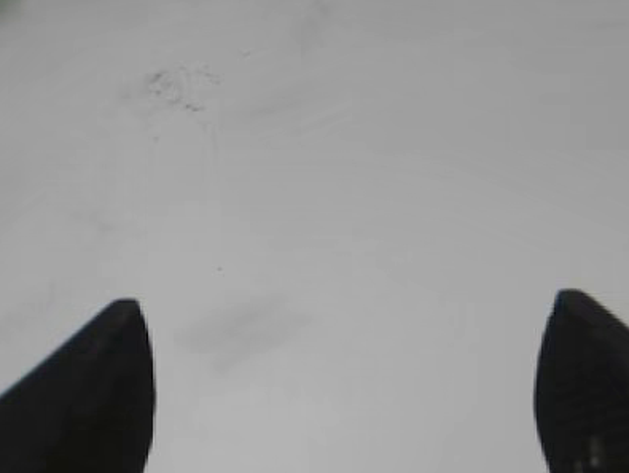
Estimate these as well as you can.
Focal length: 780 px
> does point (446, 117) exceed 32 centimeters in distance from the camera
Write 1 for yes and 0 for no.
1
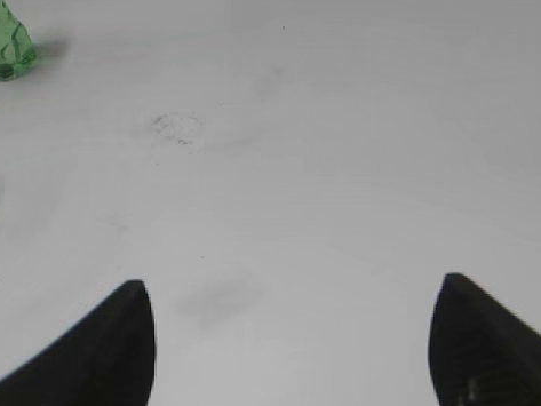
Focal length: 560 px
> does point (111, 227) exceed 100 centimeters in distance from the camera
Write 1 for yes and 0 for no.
0
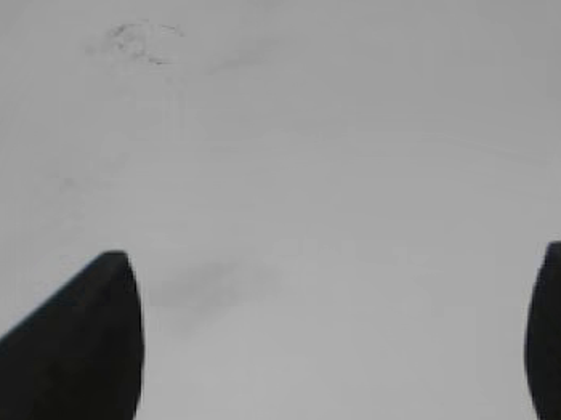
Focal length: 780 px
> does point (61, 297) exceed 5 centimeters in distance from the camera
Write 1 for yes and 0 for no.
1
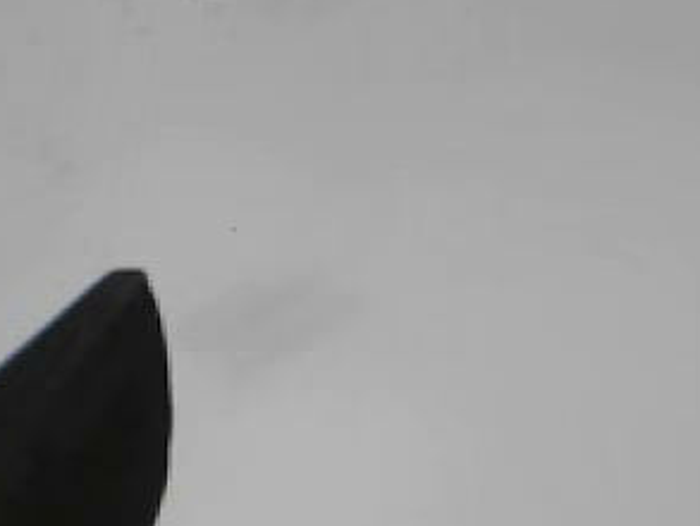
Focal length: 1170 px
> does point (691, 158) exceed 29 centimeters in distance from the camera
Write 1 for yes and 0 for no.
1
